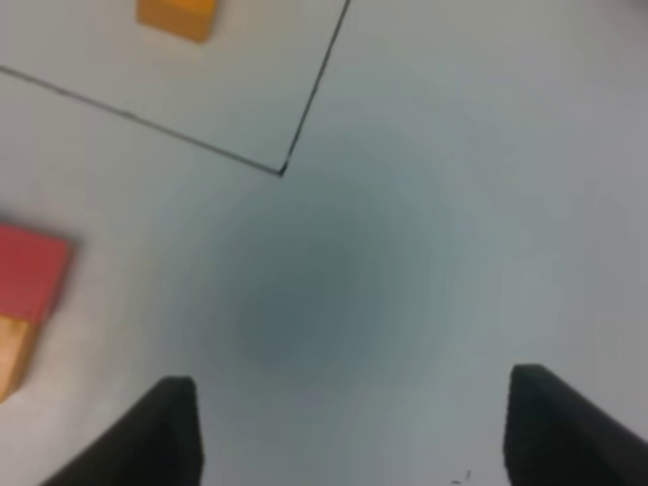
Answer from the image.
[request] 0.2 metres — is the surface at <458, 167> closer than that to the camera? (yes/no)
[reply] no
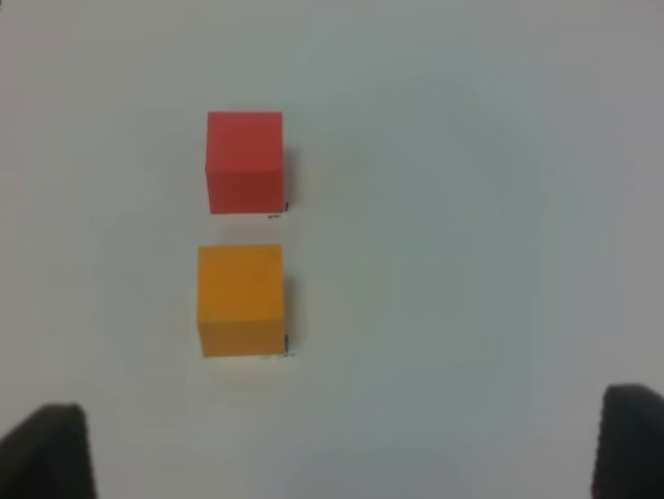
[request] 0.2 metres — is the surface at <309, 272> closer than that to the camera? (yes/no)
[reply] no
